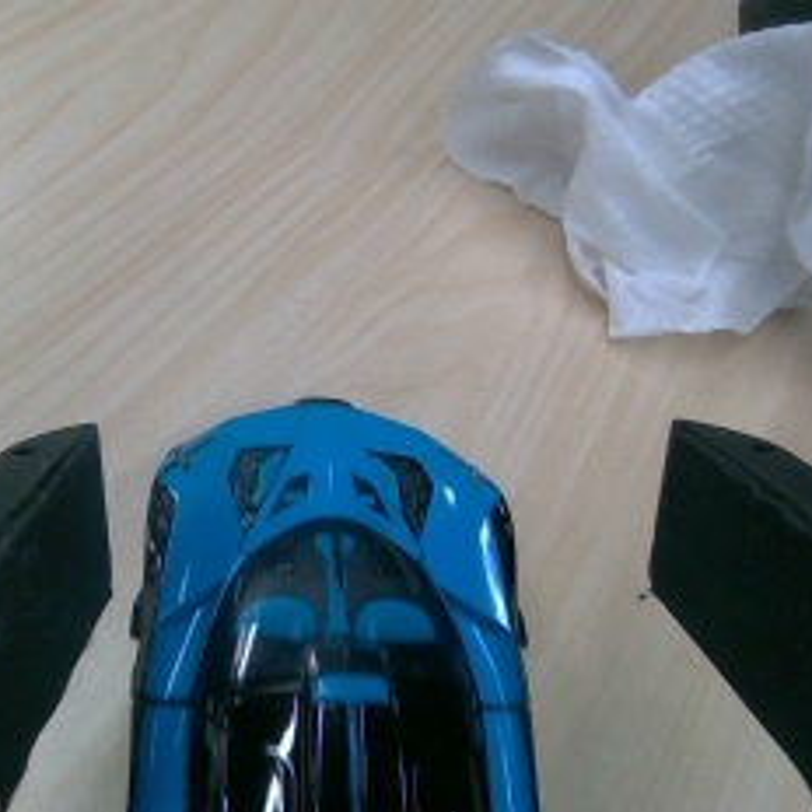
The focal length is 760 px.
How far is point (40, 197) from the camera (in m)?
0.198
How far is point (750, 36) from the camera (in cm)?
18.3
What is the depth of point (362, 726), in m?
0.092
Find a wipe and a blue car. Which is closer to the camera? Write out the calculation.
Wipe: pixel (691, 173), depth ≈ 19.2 cm
Blue car: pixel (330, 694), depth ≈ 9.3 cm
Depths: 9.3 < 19.2
Answer: blue car
